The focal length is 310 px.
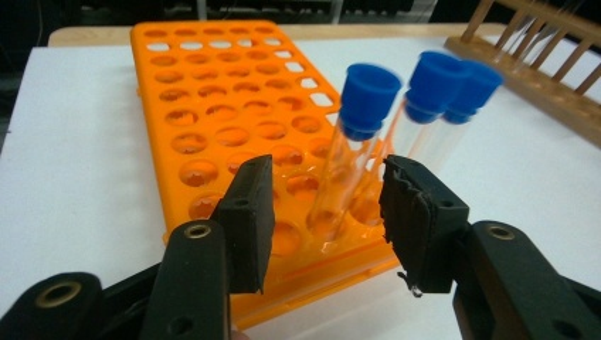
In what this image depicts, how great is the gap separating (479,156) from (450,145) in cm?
17.5

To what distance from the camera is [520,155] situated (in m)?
0.284

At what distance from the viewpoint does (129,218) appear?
0.178m

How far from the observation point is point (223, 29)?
0.868ft

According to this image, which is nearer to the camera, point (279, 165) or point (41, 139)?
point (279, 165)

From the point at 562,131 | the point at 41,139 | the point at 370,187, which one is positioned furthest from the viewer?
the point at 562,131

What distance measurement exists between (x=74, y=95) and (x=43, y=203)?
0.368 feet

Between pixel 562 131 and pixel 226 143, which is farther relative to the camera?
pixel 562 131

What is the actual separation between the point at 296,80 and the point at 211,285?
0.189 metres

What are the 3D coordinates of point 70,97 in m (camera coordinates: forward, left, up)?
(0.244, 0.184, 0.059)

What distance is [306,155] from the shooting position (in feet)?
0.545

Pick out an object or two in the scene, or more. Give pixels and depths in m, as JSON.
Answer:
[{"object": "blue-capped tube", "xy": [350, 142], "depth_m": 0.099}, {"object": "orange rack", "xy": [206, 106], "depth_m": 0.184}]

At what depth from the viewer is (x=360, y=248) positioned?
0.431 ft

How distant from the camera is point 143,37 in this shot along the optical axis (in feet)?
0.763

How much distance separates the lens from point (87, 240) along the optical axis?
165 millimetres

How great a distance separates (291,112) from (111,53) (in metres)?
0.225

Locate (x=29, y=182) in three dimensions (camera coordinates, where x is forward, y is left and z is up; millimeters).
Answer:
(185, 164, -7)

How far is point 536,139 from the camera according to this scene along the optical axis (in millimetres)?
308
